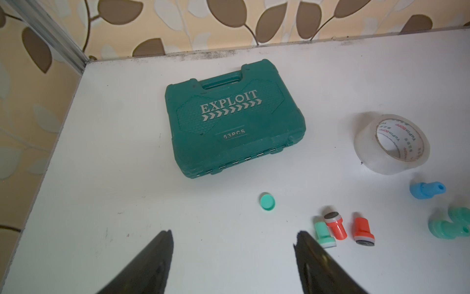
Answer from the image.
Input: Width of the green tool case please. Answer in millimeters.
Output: 238
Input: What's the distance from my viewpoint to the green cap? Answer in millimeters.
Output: 294
